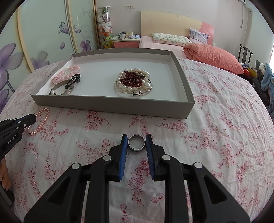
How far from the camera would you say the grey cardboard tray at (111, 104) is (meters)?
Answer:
0.138 meters
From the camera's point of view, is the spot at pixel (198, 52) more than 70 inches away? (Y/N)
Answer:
N
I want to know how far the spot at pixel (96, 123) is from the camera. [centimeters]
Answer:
14.4 centimeters
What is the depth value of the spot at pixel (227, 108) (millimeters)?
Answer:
161 millimeters
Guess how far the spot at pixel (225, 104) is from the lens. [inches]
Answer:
6.6 inches
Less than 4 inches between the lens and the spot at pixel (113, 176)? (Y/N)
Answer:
Y
